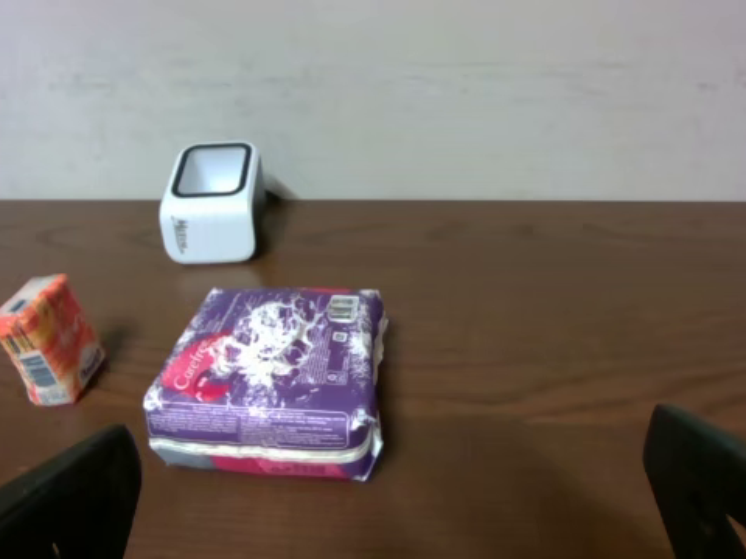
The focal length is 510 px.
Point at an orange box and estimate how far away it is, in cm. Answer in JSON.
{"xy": [39, 326], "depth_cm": 30.6}
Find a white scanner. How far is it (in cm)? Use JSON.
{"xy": [213, 196], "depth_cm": 46.4}
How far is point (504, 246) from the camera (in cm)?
50.1
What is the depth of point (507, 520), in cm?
25.6
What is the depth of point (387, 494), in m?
0.272
